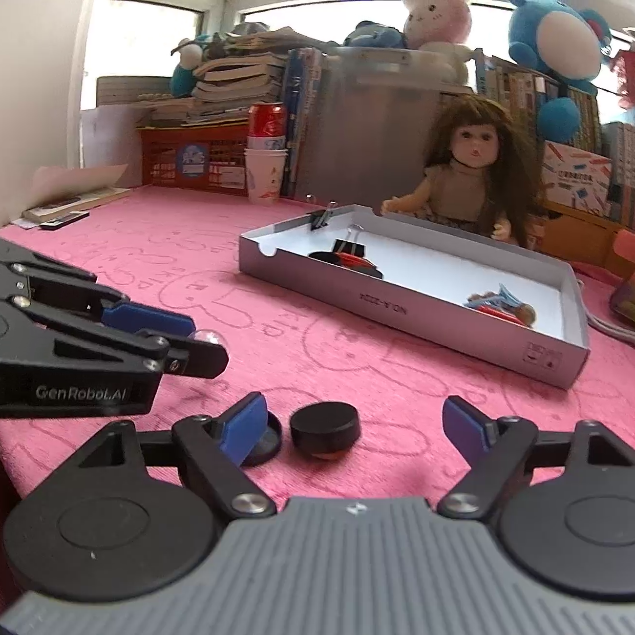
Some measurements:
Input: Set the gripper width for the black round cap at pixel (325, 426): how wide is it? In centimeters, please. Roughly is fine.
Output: About 3 cm across.
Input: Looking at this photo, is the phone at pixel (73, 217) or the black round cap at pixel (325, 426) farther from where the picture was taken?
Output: The phone is the more distant one.
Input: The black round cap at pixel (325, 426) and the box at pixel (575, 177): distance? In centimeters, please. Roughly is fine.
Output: My estimate is 55 cm.
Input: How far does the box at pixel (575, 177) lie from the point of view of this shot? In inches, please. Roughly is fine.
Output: About 19 in.
